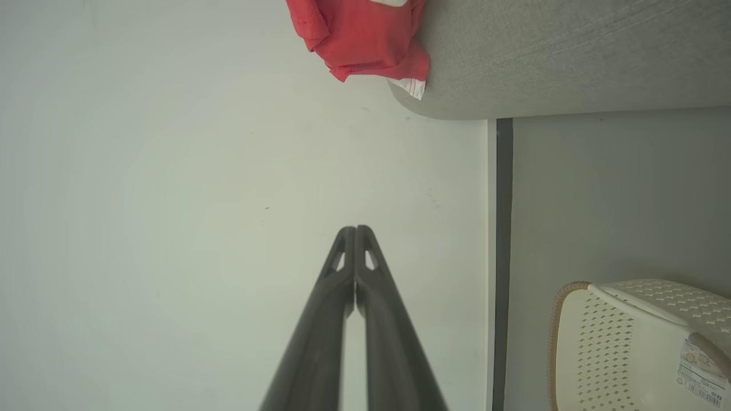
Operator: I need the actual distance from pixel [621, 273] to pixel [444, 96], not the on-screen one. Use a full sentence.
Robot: The estimated distance from pixel [444, 96] to pixel [621, 273] is 42.0 cm.
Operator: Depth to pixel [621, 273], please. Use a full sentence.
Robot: From where the picture was taken, pixel [621, 273] is about 44.6 cm away.
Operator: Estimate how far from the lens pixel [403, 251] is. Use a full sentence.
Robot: From the viewpoint of this photo, pixel [403, 251] is 70.2 cm away.
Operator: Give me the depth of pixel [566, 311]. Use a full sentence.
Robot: From the lens, pixel [566, 311] is about 42.1 cm away.
